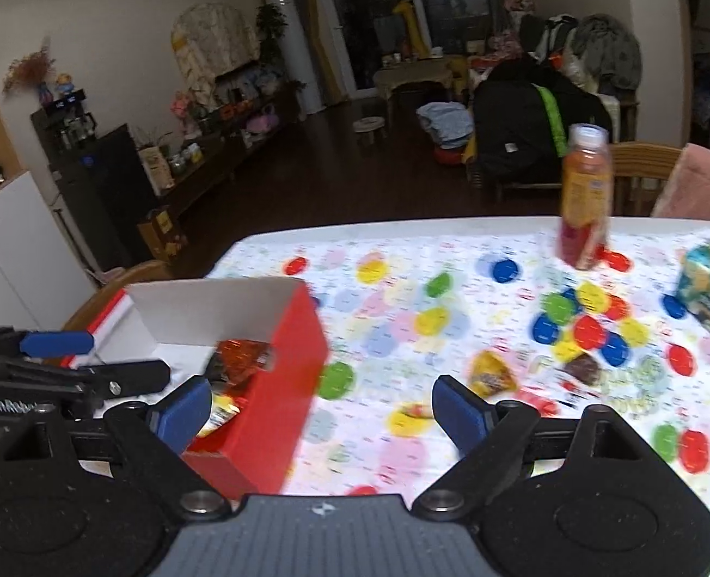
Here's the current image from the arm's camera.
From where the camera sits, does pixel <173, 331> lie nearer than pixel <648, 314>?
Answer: No.
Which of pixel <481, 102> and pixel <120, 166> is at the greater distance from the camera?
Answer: Pixel <120, 166>.
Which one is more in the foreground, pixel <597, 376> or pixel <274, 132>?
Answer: Pixel <597, 376>.
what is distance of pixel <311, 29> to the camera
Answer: 4.07 meters.
